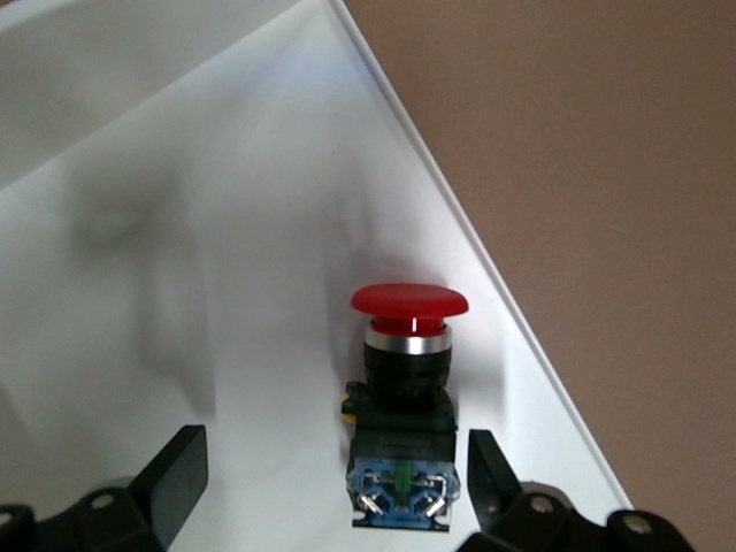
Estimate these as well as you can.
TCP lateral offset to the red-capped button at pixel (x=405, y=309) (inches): 0.8 right
